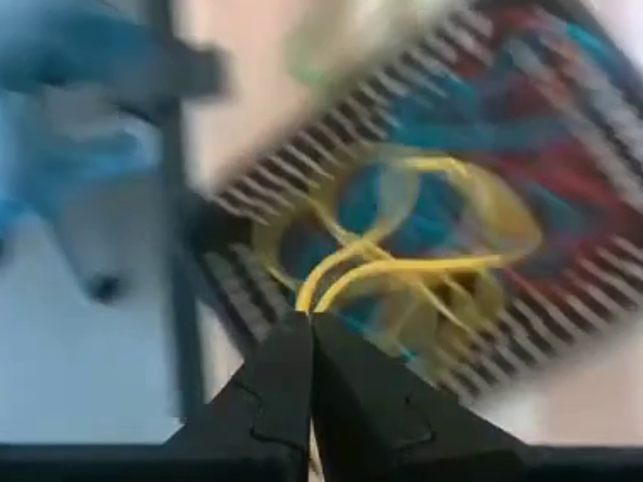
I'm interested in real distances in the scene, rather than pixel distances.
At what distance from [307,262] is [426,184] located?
5.5 centimetres

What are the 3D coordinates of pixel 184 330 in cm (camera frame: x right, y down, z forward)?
(-6.7, 4.3, 26.4)

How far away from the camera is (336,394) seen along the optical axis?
0.08 m

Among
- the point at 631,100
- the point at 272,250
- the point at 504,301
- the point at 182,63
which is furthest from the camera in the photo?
the point at 182,63

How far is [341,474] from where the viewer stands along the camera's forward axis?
0.08 m

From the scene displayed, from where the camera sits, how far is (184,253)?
0.831 feet

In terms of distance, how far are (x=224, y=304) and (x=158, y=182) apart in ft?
0.24

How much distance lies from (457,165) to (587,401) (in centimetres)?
10.8

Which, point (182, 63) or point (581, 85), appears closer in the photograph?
point (581, 85)

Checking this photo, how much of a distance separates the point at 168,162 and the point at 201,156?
0.02 metres

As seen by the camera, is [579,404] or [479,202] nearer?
[479,202]

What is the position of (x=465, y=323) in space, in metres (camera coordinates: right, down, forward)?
(0.052, 0.030, 0.212)

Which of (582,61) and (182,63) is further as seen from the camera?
(182,63)

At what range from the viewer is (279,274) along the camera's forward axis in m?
0.23

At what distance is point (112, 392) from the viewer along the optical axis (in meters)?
1.13

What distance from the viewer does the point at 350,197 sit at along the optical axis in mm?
221

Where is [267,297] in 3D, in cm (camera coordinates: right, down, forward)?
(-2.3, 2.3, 22.8)

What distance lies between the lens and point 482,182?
8.24 inches

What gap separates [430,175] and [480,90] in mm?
34

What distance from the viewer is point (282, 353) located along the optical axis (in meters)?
0.08

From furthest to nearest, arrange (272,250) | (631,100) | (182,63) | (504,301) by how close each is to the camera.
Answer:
1. (182,63)
2. (272,250)
3. (504,301)
4. (631,100)

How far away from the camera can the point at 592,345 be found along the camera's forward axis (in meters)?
0.20

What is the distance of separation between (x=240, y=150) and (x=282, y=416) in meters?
0.20
